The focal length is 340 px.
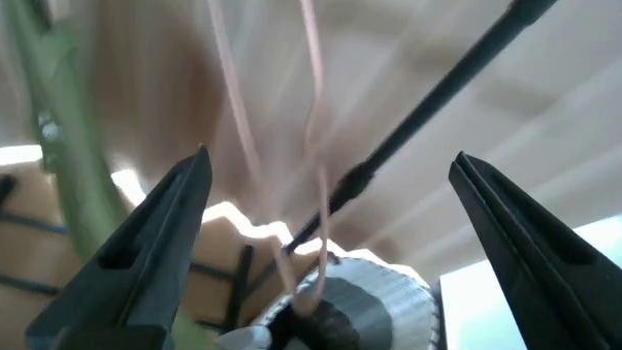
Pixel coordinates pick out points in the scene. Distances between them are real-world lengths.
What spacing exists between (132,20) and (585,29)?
725mm

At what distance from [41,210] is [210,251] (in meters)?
0.487

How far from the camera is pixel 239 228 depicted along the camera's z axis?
3.752 ft

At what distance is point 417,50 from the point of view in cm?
54.4

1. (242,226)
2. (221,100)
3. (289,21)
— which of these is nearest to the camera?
(289,21)

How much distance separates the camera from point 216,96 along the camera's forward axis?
0.716 meters

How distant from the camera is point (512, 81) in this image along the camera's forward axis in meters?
0.564

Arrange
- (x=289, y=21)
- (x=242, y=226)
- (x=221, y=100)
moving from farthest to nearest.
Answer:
(x=242, y=226) > (x=221, y=100) > (x=289, y=21)

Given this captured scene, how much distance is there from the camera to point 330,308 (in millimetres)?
990

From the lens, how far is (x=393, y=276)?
0.799 m

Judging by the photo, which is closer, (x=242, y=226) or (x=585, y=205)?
(x=585, y=205)

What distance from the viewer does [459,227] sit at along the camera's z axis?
98.0 cm

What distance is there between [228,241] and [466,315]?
0.837 metres

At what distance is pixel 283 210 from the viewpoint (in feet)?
3.488

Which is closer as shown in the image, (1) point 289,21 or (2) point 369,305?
(1) point 289,21

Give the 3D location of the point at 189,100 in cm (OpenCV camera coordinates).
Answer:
(-26.8, -16.3, 73.8)

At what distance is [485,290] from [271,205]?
0.748 m

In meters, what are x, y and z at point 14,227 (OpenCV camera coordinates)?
(-0.803, 0.142, 0.889)

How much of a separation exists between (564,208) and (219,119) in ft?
2.822

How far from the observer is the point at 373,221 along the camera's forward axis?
102.2 centimetres

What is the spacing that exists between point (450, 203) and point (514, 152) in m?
0.233

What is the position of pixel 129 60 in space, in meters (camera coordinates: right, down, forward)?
(-0.363, -0.229, 0.665)

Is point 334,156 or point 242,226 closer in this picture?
point 334,156
